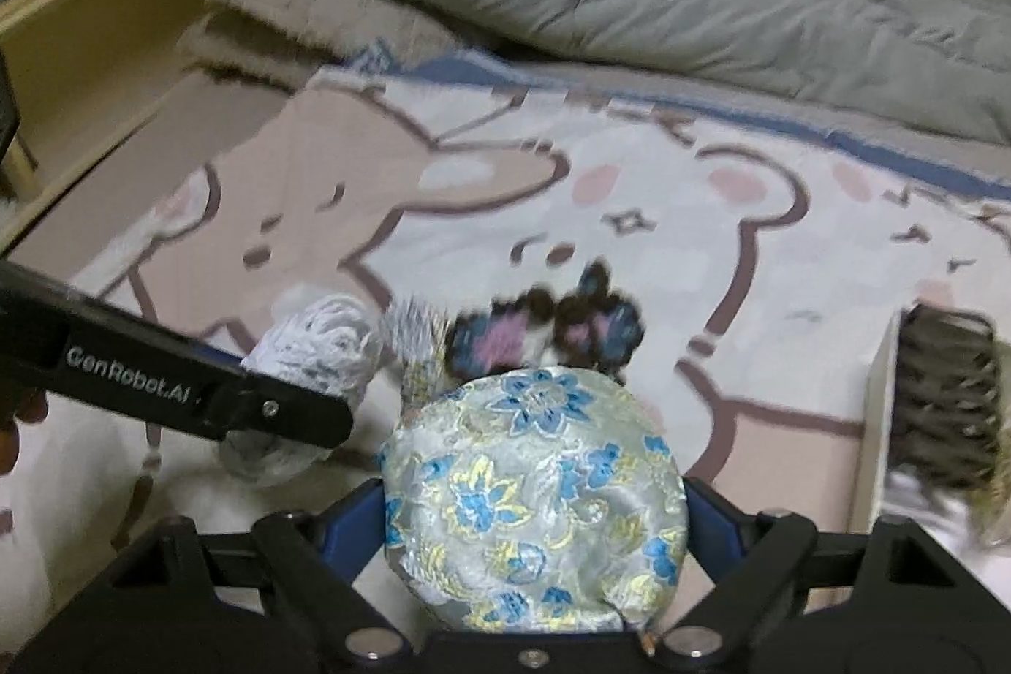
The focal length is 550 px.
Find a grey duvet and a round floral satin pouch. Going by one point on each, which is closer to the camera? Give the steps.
Grey duvet: at (914, 24), depth ≈ 45.3 cm
Round floral satin pouch: at (536, 492), depth ≈ 11.6 cm
Compare the depths: 11.6 < 45.3
Answer: round floral satin pouch
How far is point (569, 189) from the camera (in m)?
0.385
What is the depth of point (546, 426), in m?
0.126
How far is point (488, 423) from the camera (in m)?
0.127
